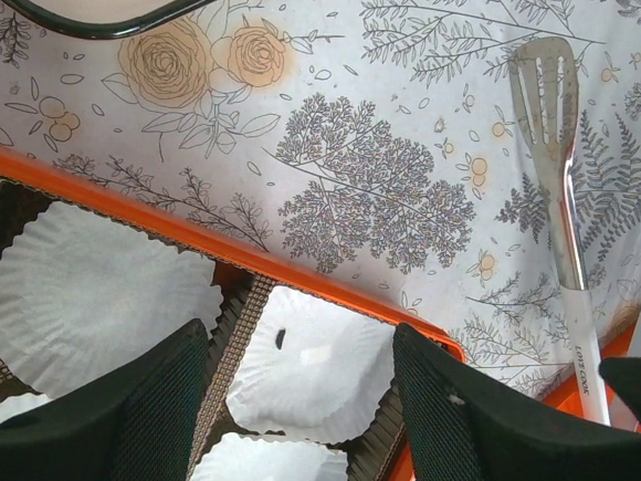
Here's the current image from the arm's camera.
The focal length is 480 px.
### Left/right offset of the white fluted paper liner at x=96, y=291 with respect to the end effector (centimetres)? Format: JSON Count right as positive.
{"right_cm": -9.1}

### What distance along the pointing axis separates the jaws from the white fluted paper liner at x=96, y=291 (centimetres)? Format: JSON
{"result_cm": 4.5}

